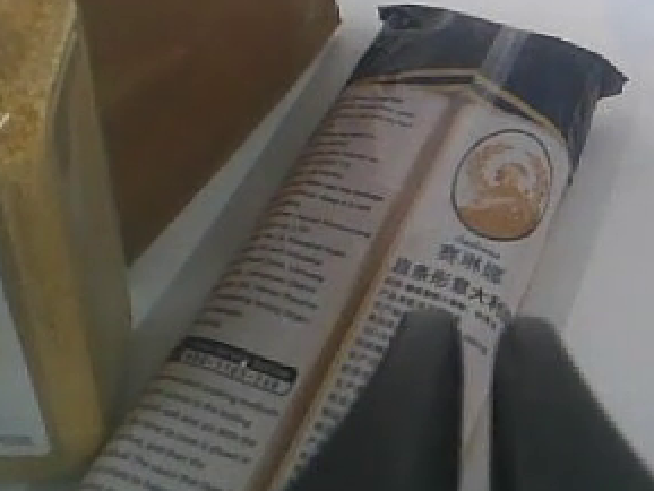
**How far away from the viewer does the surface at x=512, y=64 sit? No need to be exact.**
About 15 inches

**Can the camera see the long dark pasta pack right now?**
Yes

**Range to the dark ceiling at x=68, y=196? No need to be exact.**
Not found

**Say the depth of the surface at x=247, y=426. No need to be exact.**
About 12 inches

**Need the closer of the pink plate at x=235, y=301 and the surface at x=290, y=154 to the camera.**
No pink plate in this image

